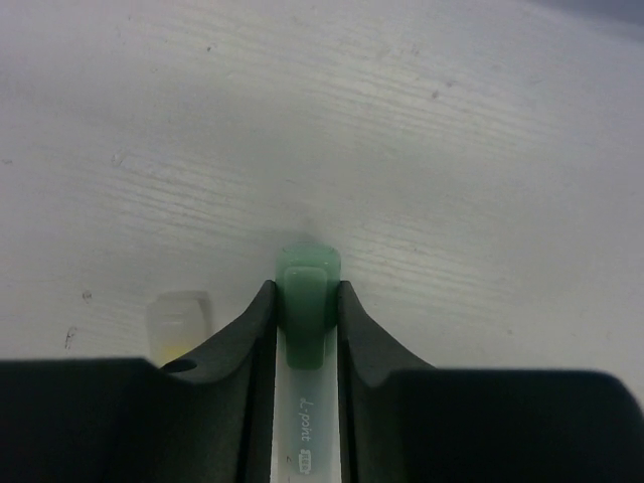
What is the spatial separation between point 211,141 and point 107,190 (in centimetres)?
4.6

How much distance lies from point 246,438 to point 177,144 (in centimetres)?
11.4

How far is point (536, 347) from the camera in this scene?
187mm

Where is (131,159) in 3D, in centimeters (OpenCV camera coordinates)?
(-7.6, -3.3, 15.0)

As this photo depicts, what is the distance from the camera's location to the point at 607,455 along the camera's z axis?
0.03m

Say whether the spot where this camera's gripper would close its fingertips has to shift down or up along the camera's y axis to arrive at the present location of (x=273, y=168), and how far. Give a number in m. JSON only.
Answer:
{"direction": "up", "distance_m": 0.054}

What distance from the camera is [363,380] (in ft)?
0.20

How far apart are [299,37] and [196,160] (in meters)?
0.06

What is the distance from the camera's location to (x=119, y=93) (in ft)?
0.47

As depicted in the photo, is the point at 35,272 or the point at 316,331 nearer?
the point at 316,331

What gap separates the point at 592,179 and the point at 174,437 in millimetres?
182

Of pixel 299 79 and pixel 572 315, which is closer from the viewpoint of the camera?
pixel 299 79

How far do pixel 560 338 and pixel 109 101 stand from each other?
22.1 centimetres

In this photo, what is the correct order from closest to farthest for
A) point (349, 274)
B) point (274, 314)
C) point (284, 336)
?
point (274, 314), point (284, 336), point (349, 274)

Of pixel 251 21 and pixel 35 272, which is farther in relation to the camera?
pixel 35 272

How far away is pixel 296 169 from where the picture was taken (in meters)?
0.15

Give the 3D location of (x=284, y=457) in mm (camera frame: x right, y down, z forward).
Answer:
(-18, 89, 162)

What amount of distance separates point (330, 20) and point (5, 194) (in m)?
0.14

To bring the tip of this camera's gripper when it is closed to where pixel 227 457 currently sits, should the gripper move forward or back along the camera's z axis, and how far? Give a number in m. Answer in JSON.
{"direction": "back", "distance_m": 0.082}

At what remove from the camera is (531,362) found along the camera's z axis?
189mm

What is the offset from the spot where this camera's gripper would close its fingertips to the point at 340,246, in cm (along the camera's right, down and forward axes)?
(1.3, -2.4, 1.8)

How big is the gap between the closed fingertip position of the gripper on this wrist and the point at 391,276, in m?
0.04

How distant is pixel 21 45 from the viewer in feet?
0.45

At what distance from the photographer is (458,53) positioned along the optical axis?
0.481 ft

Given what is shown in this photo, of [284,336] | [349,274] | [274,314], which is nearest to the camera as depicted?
[274,314]

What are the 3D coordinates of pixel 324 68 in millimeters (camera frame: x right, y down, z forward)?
(-1, -65, 145)

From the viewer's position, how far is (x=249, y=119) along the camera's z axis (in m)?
0.15
